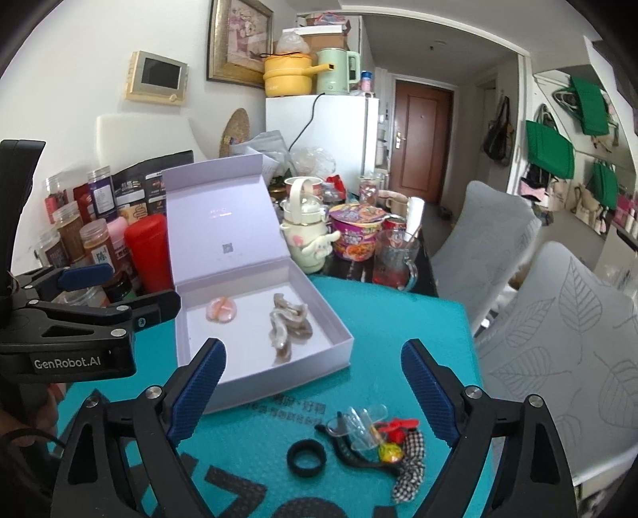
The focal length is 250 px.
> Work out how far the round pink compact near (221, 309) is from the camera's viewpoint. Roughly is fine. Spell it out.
Sixteen inches.
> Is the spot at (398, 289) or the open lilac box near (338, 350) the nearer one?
The open lilac box near (338, 350).
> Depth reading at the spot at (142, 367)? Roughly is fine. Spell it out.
Twelve inches.
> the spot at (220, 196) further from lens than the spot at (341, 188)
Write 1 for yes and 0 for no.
0
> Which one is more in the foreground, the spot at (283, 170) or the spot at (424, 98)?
The spot at (283, 170).
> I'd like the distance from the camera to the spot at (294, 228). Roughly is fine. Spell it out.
Eighteen inches.
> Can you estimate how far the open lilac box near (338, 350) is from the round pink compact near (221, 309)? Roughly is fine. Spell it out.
Nine inches.
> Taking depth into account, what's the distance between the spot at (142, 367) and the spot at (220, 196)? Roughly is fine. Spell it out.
Fourteen inches.
